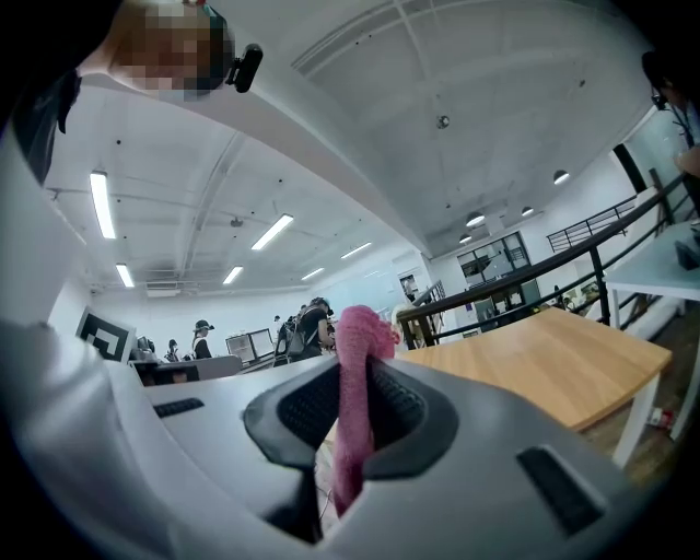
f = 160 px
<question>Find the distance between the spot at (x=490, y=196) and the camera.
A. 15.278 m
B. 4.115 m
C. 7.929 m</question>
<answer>B</answer>
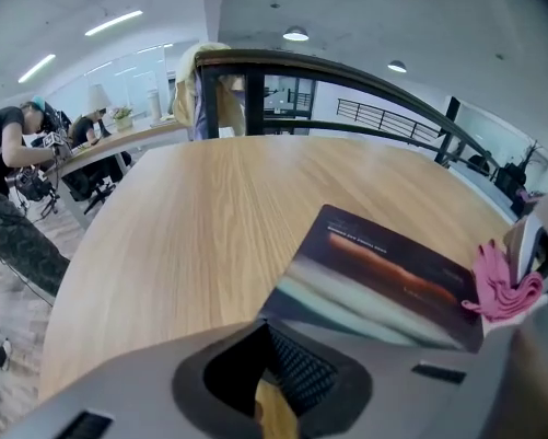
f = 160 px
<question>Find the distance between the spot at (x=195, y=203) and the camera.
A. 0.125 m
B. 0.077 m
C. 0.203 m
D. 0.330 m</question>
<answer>C</answer>
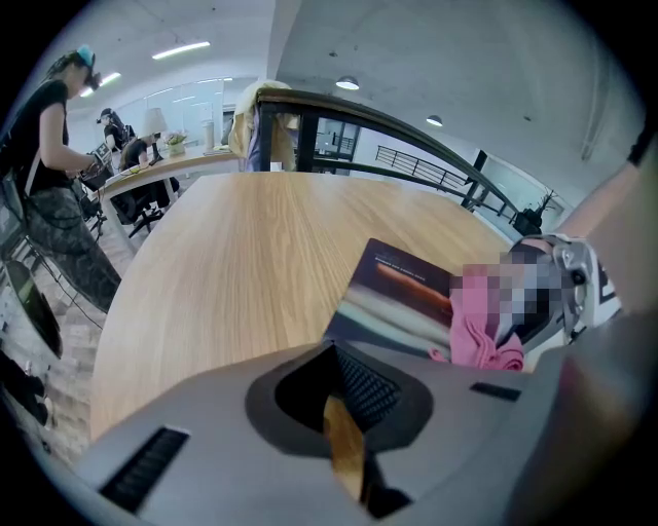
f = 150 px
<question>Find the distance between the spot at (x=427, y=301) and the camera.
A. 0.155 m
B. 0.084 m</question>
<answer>A</answer>
